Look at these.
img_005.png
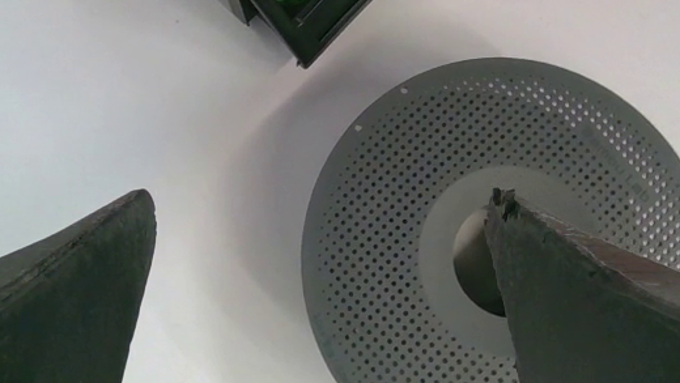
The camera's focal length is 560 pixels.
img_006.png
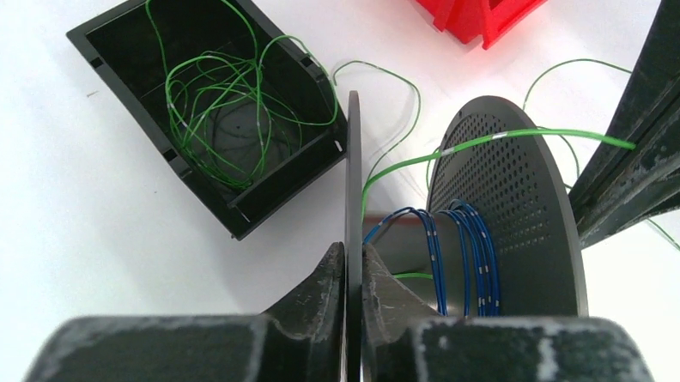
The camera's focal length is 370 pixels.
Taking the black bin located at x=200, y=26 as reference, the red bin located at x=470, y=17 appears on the right side in the photo.
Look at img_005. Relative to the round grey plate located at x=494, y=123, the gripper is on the left.
